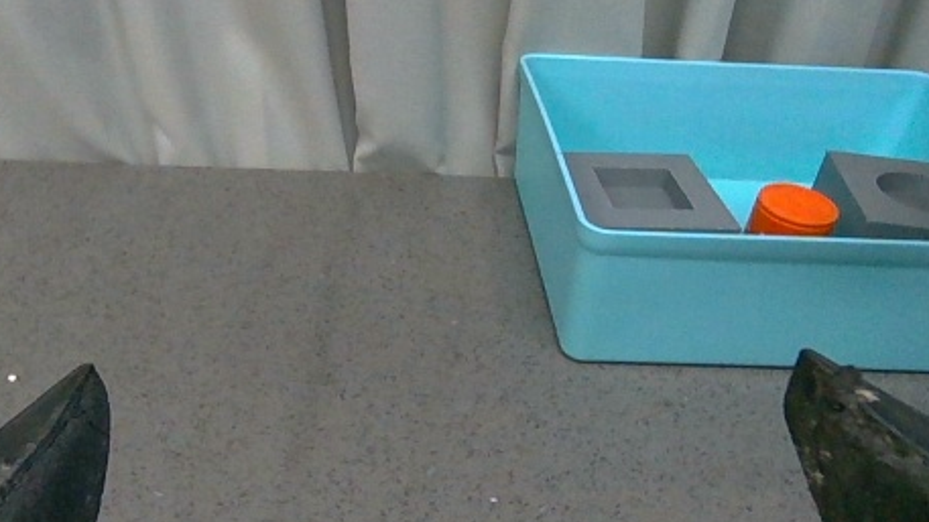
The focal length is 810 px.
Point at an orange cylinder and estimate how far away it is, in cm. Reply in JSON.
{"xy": [789, 208], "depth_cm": 50.2}
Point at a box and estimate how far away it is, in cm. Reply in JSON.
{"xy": [635, 295], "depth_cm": 45.4}
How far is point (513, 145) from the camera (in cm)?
66.5
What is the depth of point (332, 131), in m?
0.651
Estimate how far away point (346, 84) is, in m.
0.638
